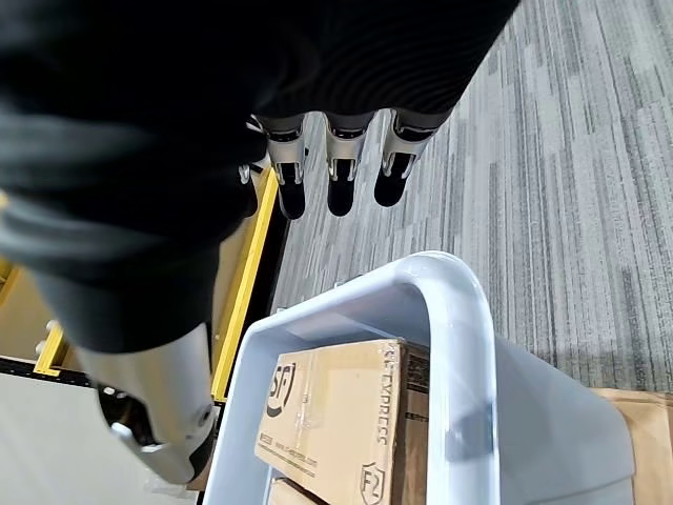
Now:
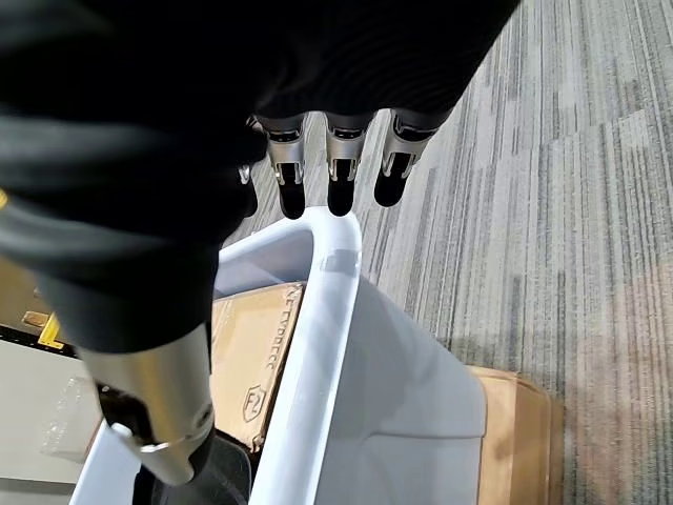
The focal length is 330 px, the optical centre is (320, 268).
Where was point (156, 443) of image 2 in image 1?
on the gripper
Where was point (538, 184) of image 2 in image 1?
[629, 161]
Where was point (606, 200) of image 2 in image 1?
out of view
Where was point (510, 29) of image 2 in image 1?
[554, 2]
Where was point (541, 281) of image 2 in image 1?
[657, 272]
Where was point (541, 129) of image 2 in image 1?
[618, 100]
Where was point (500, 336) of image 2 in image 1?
[617, 341]
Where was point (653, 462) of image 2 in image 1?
out of view
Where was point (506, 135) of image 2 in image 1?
[576, 113]
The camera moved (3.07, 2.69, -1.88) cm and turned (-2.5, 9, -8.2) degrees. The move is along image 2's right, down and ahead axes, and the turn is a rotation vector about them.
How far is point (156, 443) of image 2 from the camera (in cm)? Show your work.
Match in image 1: it moves with the camera, so can't triangulate
Depth ≈ 7.1 cm
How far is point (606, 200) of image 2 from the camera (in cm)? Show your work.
Match in image 1: out of view, so can't triangulate
Depth ≈ 57.9 cm
